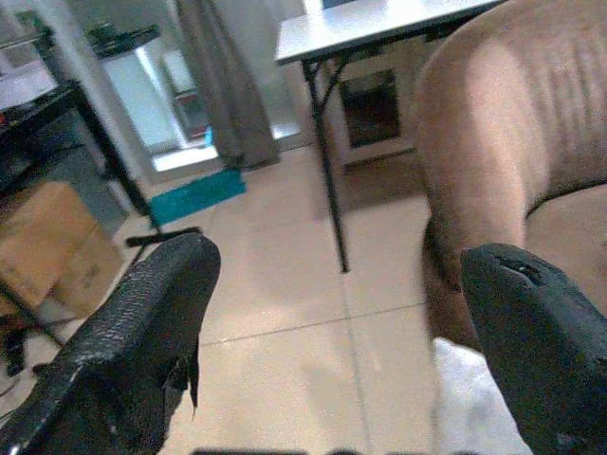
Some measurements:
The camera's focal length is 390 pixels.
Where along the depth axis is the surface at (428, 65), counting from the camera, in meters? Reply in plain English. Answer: About 0.739m from the camera.
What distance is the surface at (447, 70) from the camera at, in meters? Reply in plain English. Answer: Maybe 0.689m.
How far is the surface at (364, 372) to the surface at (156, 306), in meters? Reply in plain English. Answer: It comes to 1.014m.
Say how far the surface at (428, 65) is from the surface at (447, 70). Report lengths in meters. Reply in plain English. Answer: Roughly 0.061m.
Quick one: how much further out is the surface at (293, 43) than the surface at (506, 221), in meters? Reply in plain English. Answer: 0.400m more distance.
